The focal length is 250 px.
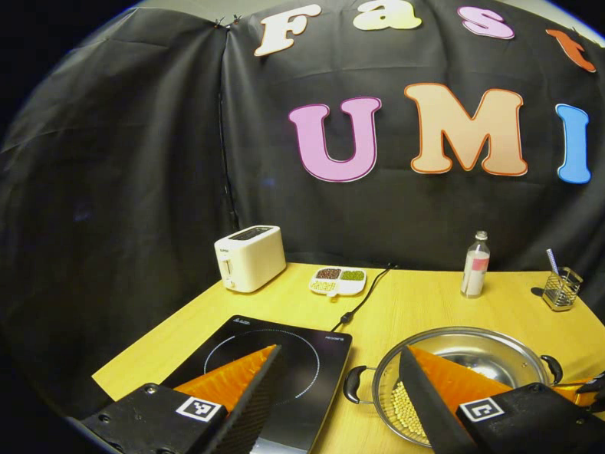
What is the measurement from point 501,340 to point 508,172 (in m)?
0.51

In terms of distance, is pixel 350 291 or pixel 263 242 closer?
pixel 350 291

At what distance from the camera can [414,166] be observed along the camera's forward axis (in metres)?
0.61

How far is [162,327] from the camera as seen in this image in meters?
0.52

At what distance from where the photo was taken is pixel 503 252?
1.800ft

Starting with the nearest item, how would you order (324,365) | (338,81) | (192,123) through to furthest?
(324,365), (338,81), (192,123)

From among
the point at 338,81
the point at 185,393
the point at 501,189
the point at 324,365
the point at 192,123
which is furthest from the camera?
the point at 192,123

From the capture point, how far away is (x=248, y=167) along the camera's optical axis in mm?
871

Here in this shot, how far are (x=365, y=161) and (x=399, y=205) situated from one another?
0.18 metres

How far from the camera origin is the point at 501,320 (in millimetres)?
357

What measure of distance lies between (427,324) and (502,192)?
0.46 meters

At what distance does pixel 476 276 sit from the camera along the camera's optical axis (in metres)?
0.46

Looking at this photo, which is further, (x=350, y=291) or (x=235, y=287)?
(x=235, y=287)

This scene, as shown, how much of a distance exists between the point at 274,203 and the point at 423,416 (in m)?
0.85

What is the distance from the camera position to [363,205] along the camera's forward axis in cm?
73.2

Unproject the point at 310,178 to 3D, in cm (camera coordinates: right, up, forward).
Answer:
(2.2, 17.9, 78.3)

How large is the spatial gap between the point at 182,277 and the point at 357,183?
2.139ft

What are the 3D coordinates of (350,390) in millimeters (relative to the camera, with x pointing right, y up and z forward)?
(50, -232, 239)

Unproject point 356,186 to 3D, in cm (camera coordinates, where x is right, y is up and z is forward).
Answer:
(16.2, 14.0, 72.0)

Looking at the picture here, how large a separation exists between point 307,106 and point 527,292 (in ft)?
2.95

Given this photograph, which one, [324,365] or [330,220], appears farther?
[330,220]

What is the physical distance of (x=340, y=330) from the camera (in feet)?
1.50

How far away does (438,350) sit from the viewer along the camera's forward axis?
29.8 cm
